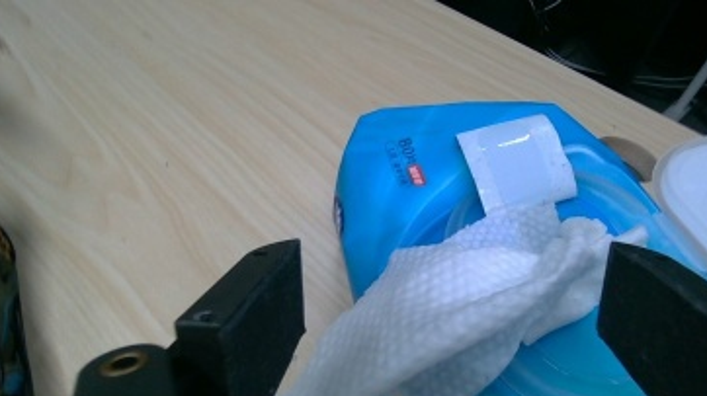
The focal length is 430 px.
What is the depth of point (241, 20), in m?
0.362
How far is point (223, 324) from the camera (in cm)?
6.0
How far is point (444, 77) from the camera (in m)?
0.338
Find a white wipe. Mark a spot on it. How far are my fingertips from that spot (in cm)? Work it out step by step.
Where the fingertips would meet: pixel (443, 258), depth ≈ 11.2 cm
White wipe: pixel (514, 155), depth ≈ 16.6 cm
Forward = object depth - fingertip depth = 16.6 - 11.2 = 5.4 cm
Right of the fingertips ≈ 3.2 cm
Down from the fingertips ≈ -3.7 cm
Straight-line distance = sqrt(forward^2 + right^2 + down^2) = sqrt(5.4^2 + 3.2^2 + (-3.7)^2) = 7.3 cm
